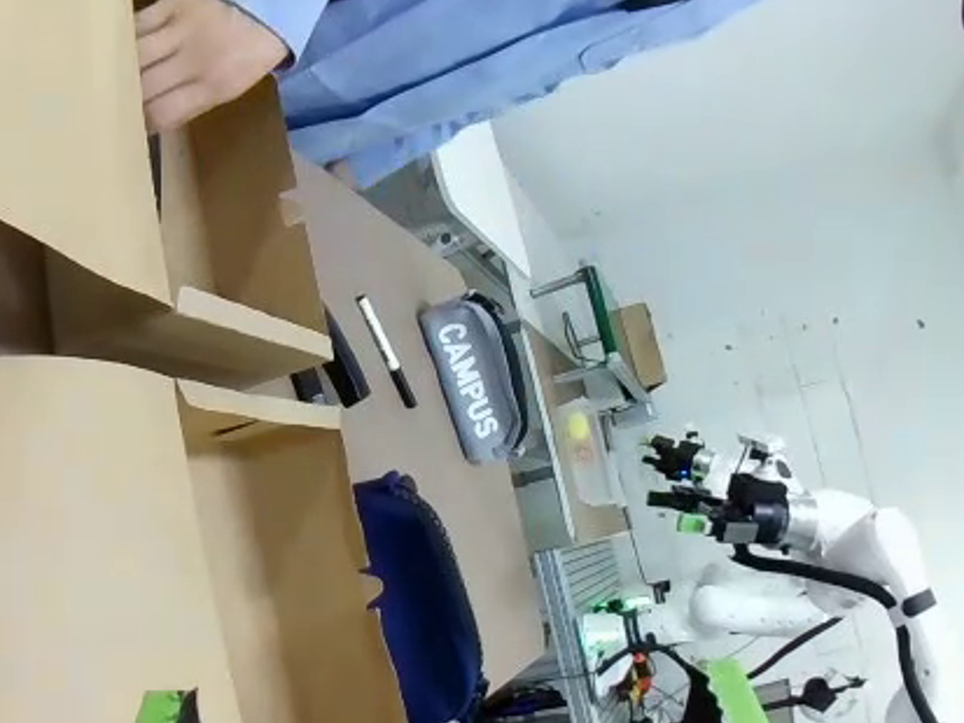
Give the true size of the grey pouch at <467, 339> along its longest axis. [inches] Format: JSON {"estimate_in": 8.5}
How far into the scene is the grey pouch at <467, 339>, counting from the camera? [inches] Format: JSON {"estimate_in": 41.7}
